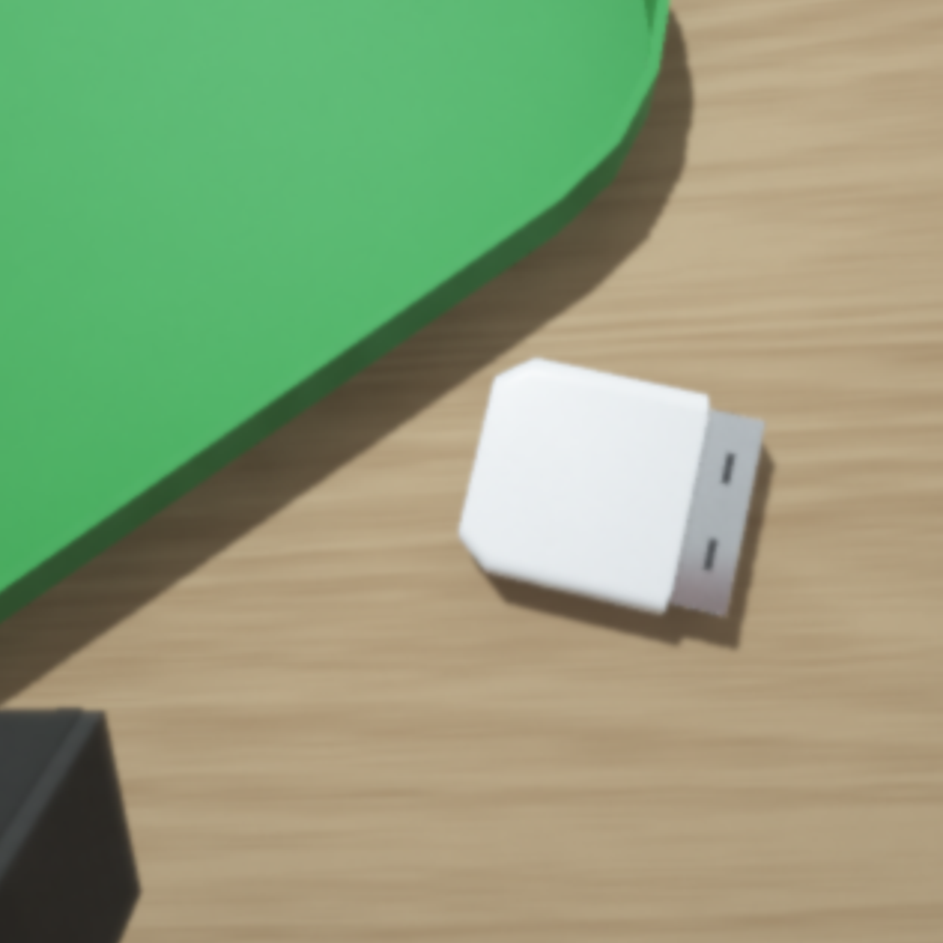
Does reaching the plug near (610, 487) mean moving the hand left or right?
right
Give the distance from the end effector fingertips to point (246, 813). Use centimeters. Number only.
9.3
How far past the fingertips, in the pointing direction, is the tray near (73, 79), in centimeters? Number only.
11.6
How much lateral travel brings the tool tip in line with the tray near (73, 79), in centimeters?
9.2 to the left
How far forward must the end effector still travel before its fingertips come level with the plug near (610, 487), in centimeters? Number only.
6.4
